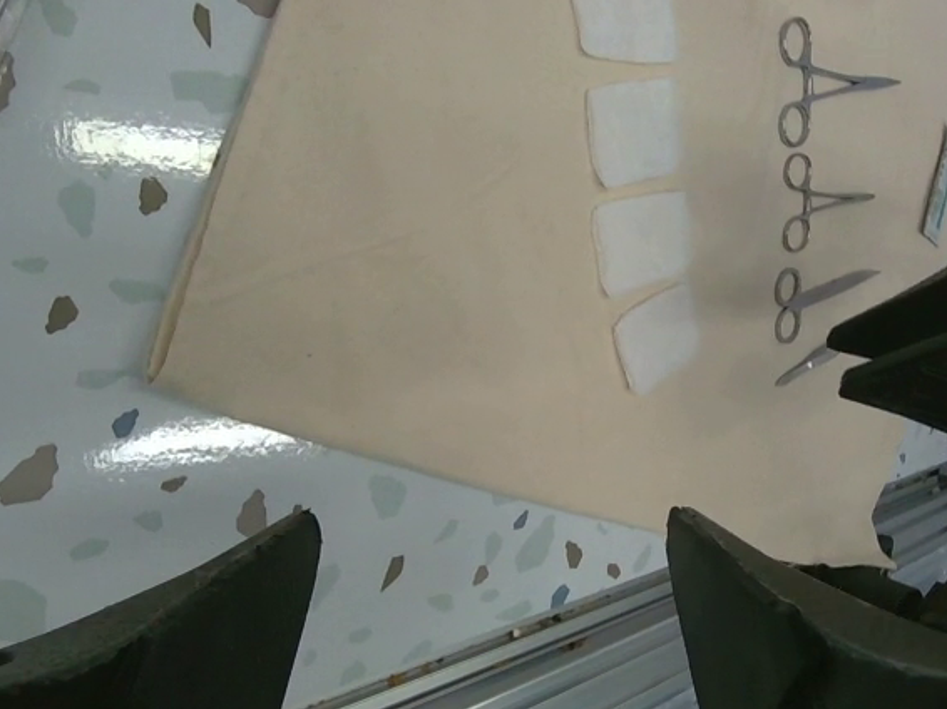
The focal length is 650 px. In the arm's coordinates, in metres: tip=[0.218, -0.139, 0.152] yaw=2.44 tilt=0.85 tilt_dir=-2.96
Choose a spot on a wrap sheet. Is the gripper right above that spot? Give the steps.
Wrap sheet: at (390, 300)
Going straight down, the gripper lands at: (297, 406)
Offset right in the picture ~ 0.041 m
Offset up in the picture ~ 0.040 m
Picture right, in the arm's axes = (cos(yaw), sin(yaw)) = (cos(2.44), sin(2.44)) = (-0.764, 0.645)
Picture up, in the arm's axes = (-sin(yaw), cos(yaw)) = (-0.645, -0.764)
Move = offset right * picture right + offset up * picture up = 0.041 * (-0.764, 0.645) + 0.040 * (-0.645, -0.764) = (-0.057, -0.004) m
Goal = tip + move = (0.218, -0.139) + (-0.057, -0.004) = (0.161, -0.143) m
Length of the move = sqrt((-0.057)**2 + (-0.004)**2) = 0.057 m
Lined up (within 0.02 m)? 0.057 >= 0.02, so no
